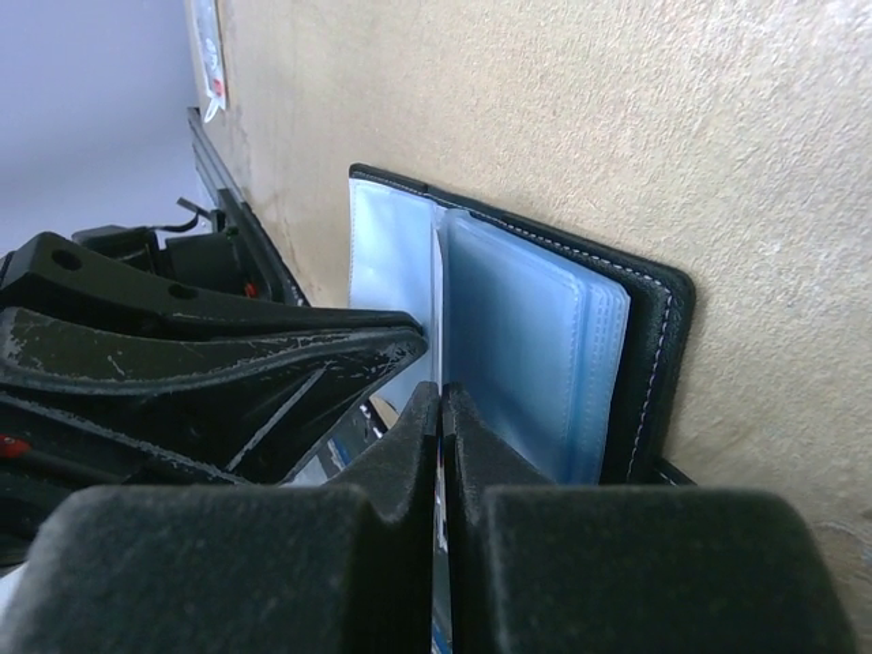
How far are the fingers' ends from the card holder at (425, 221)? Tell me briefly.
From the fingertips, the distance to the card holder at (425, 221) comes to 5.7 centimetres.

